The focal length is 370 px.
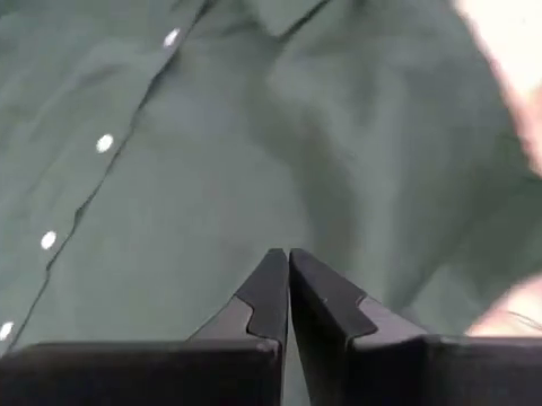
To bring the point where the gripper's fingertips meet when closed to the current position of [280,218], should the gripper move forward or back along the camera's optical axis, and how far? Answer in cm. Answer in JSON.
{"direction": "forward", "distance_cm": 13.5}

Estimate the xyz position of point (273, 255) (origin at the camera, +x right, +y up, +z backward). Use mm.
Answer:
(1, -14, -97)

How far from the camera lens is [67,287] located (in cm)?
29.4

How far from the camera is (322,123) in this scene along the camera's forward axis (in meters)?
0.24

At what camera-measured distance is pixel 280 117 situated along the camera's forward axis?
0.25 meters

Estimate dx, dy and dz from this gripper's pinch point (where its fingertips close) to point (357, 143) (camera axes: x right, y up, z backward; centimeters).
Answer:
(4.8, 5.6, -12.1)

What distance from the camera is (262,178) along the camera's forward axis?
0.821ft

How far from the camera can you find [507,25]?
0.678 feet

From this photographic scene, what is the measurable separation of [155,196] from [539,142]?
24.5 centimetres

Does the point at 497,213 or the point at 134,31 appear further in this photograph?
the point at 134,31

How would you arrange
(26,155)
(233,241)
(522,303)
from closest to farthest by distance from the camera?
(522,303), (233,241), (26,155)

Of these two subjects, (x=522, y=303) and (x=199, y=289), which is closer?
(x=522, y=303)

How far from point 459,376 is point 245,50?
0.26 metres

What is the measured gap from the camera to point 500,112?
0.675 ft

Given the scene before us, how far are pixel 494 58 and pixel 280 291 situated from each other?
0.678 ft

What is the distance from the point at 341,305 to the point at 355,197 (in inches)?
6.56

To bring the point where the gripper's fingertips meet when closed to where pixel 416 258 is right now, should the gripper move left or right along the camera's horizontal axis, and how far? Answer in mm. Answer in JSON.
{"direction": "right", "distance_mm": 79}

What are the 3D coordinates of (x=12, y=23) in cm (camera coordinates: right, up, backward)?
(-25.3, 17.6, -34.4)

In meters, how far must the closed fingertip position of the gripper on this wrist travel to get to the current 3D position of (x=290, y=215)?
0.13

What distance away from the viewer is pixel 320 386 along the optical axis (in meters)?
0.07

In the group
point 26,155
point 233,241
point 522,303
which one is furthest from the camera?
point 26,155

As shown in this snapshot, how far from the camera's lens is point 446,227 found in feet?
0.70

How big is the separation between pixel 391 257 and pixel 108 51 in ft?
0.90

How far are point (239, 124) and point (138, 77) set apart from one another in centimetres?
10.1

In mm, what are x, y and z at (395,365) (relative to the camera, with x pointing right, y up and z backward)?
(15, -19, -44)

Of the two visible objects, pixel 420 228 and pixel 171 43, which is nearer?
pixel 420 228

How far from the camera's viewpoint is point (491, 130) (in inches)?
8.13
